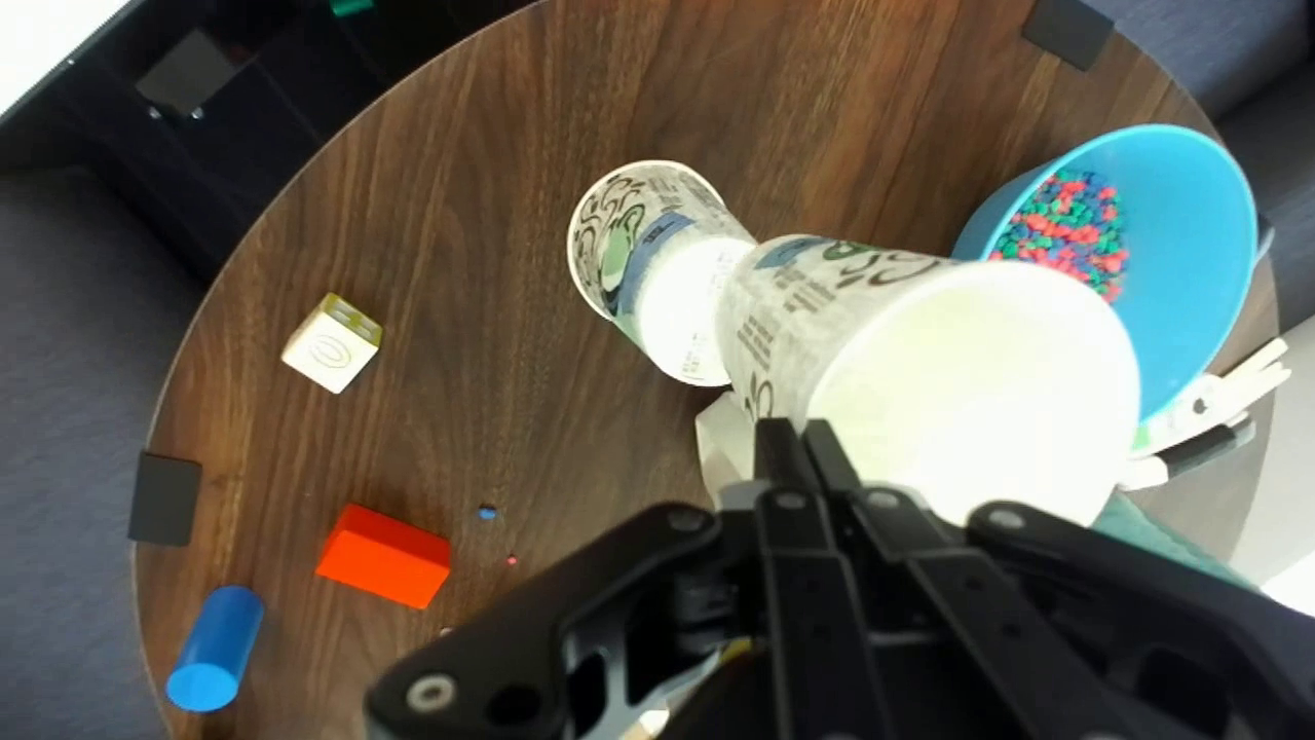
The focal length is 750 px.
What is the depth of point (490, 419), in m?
0.412
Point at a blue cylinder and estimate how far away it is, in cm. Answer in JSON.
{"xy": [216, 649], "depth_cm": 36.8}
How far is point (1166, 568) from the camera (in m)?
0.108
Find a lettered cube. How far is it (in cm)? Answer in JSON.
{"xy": [330, 344], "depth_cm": 34.6}
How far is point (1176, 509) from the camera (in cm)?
61.1
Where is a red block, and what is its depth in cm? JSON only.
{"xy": [384, 556], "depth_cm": 39.3}
